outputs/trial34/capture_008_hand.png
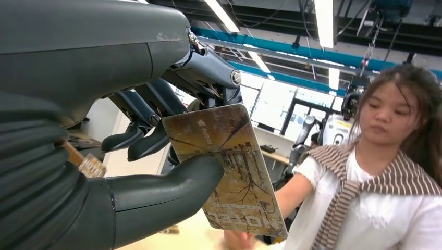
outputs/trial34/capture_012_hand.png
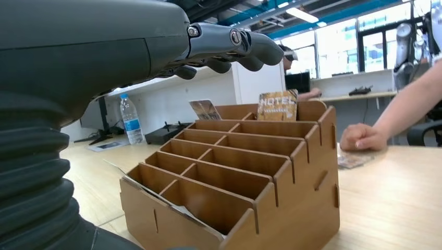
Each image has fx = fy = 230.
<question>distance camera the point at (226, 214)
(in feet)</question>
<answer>~0.5 ft</answer>
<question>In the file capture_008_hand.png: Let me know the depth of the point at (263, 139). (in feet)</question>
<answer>~9.1 ft</answer>
